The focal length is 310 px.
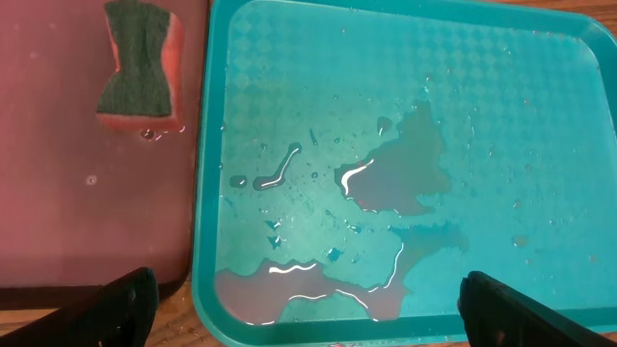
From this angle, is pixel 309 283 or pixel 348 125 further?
pixel 348 125

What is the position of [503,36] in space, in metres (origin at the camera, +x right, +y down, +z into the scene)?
(0.198, -0.141, 0.316)

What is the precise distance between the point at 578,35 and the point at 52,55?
49.5 cm

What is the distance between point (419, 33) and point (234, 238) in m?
0.253

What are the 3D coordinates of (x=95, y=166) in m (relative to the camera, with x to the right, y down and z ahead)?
(-0.155, -0.006, 0.225)

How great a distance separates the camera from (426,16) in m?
0.303

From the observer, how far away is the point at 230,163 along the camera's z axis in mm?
243

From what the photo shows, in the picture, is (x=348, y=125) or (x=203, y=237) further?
(x=348, y=125)

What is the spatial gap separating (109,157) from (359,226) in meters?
0.195

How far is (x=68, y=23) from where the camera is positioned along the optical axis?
0.246 m

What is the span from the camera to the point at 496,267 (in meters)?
0.260

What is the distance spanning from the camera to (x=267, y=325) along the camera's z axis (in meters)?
0.221

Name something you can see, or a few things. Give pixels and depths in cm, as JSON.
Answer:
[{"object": "green-topped sponge", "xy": [140, 63], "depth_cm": 22.1}]

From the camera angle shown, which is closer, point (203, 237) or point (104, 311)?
point (104, 311)

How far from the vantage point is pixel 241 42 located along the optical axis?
266mm

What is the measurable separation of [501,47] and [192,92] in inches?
11.82

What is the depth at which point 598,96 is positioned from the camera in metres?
0.319

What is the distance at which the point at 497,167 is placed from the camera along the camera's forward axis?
28.1cm
